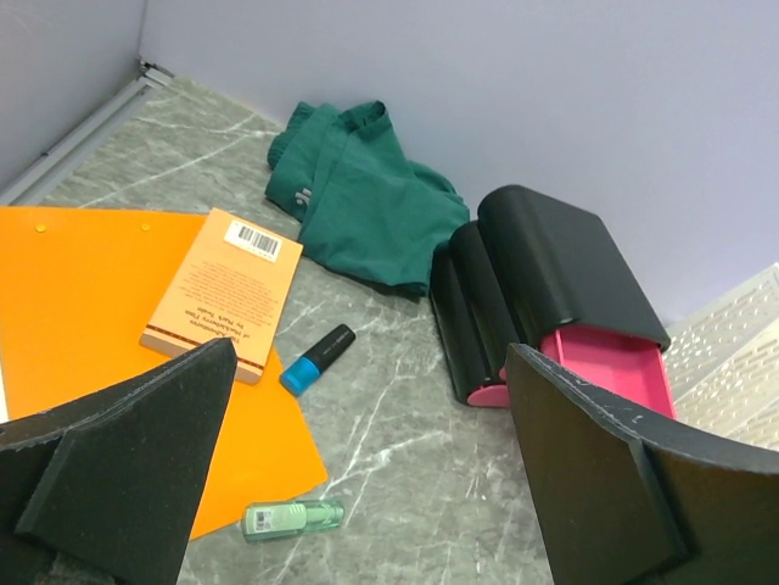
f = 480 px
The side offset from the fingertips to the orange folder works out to 26.4 cm left.
